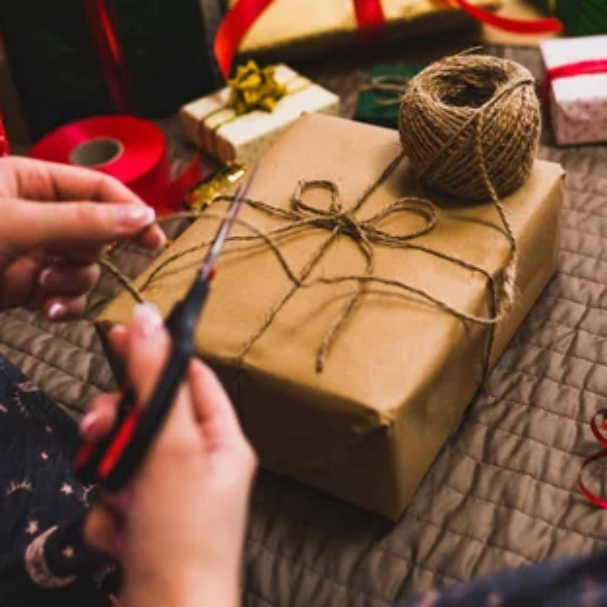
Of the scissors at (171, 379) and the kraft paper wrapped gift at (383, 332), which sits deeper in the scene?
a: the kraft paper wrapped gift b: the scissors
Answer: a
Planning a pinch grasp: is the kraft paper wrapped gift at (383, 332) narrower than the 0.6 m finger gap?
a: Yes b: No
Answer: a
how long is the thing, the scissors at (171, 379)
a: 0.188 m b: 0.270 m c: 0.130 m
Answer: a
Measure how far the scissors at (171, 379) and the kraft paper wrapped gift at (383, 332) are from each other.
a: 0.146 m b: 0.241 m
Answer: b
